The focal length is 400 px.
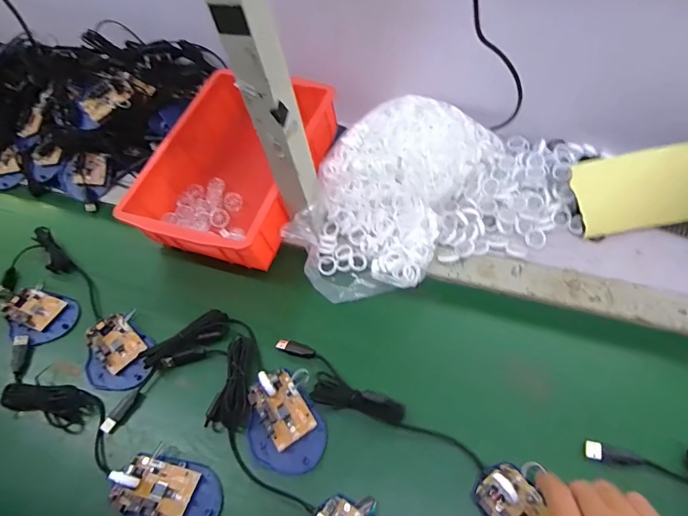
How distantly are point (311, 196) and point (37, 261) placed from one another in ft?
1.465

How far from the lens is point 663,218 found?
1.615ft

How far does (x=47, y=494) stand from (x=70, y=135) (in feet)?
1.825

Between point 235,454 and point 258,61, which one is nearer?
point 258,61

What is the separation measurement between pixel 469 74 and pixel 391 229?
35.6 cm

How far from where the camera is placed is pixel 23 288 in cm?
61.4

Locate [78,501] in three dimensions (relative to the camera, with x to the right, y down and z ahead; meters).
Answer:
(-0.264, 0.244, 0.429)

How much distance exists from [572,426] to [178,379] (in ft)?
1.419

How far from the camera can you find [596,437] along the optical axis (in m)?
0.362

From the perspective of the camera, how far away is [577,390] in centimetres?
38.6

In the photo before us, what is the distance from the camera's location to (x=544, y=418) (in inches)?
15.63

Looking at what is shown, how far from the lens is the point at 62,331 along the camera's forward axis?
1.849 ft

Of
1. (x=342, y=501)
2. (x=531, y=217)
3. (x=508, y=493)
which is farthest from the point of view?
(x=531, y=217)

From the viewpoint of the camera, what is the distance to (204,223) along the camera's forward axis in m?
0.602

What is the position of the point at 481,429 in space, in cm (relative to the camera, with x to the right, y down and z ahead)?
(15.2, 18.8, 42.9)

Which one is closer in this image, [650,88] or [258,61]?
[258,61]

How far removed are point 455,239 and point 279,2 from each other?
0.409 m

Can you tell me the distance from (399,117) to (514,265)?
25.4cm

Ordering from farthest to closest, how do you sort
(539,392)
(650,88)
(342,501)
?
(650,88)
(539,392)
(342,501)

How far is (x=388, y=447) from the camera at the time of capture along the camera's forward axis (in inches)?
15.78

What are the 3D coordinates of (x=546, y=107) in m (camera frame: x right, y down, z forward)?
(0.375, -0.277, 0.714)

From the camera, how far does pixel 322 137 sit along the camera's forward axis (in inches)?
23.91
